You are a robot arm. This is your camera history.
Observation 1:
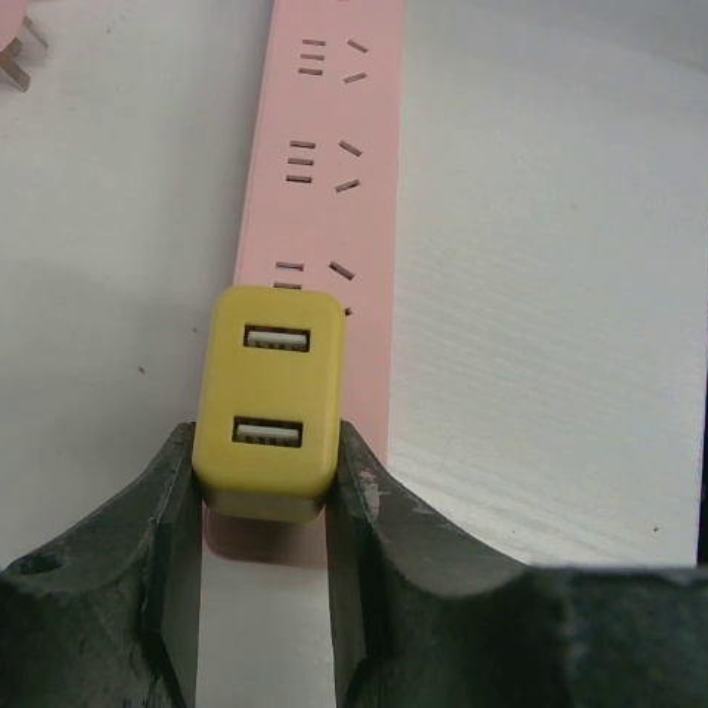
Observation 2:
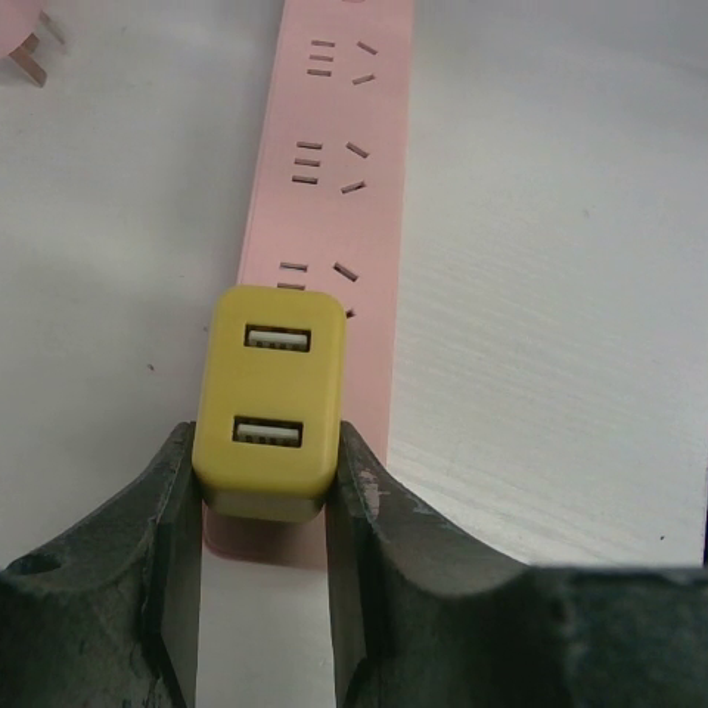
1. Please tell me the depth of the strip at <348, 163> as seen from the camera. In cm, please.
18.8 cm.
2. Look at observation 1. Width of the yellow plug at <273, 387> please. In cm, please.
2.5 cm.
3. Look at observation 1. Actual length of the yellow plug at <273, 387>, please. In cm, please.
4.3 cm.
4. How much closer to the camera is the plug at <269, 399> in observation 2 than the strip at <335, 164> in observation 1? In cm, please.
7.2 cm.
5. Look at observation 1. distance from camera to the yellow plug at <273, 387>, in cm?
11.4 cm.
